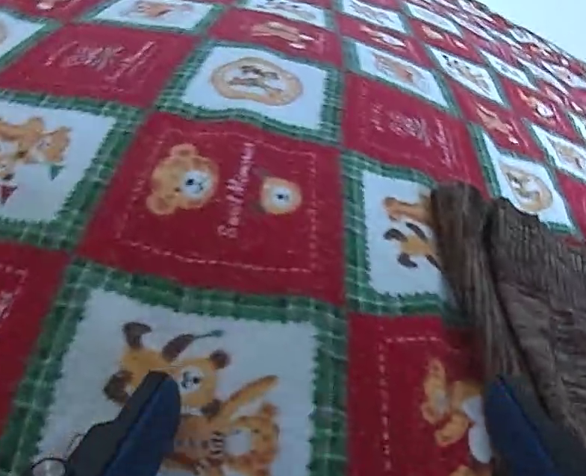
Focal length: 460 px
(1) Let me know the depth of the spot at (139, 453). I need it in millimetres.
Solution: 83 millimetres
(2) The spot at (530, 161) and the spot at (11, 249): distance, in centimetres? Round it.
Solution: 33 centimetres
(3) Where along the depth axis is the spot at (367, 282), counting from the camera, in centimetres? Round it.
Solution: 16 centimetres
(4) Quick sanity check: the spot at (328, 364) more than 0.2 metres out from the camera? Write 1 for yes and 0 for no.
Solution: 0
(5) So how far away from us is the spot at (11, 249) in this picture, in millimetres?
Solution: 126 millimetres
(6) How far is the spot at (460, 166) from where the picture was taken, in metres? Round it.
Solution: 0.25 metres
